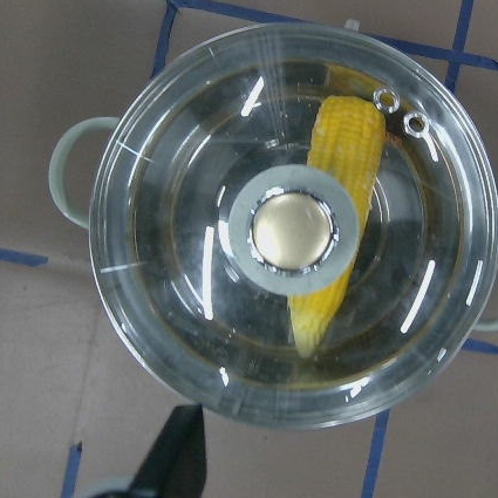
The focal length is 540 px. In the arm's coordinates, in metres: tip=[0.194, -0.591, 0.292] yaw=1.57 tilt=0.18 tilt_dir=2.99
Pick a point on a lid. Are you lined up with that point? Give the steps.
Lid: pixel (207, 239)
Spot straight below the gripper: (334, 315)
Gap right in the image ≈ -0.094 m
Gap up in the image ≈ 0.059 m
Image right, in the arm's axes = (cos(yaw), sin(yaw)) = (cos(1.57), sin(1.57)) = (0.001, 1.000)
Image up, in the arm's axes = (-sin(yaw), cos(yaw)) = (-1.000, 0.001)
Move = gap right × image right + gap up × image up = -0.094 × (0.001, 1.000) + 0.059 × (-1.000, 0.001) = (-0.059, -0.094) m
New position = tip + move = (0.194, -0.591) + (-0.059, -0.094) = (0.135, -0.685) m
Distance to move = √((-0.059)² + (-0.094)²) = 0.111 m
Lined up (within 0.02 m)? 0.111 ≥ 0.02, so no
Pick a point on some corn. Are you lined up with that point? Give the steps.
Corn: pixel (348, 140)
Spot straight below the gripper: (334, 315)
Gap right in the image ≈ 0.010 m
Gap up in the image ≈ 0.121 m
Image right, in the arm's axes = (cos(yaw), sin(yaw)) = (cos(1.57), sin(1.57)) = (0.001, 1.000)
Image up, in the arm's axes = (-sin(yaw), cos(yaw)) = (-1.000, 0.001)
Move = gap right × image right + gap up × image up = 0.010 × (0.001, 1.000) + 0.121 × (-1.000, 0.001) = (-0.121, 0.010) m
New position = tip + move = (0.194, -0.591) + (-0.121, 0.010) = (0.073, -0.581) m
Distance to move = √((-0.121)² + 0.010²) = 0.121 m
Lined up (within 0.02 m)? 0.121 ≥ 0.02, so no
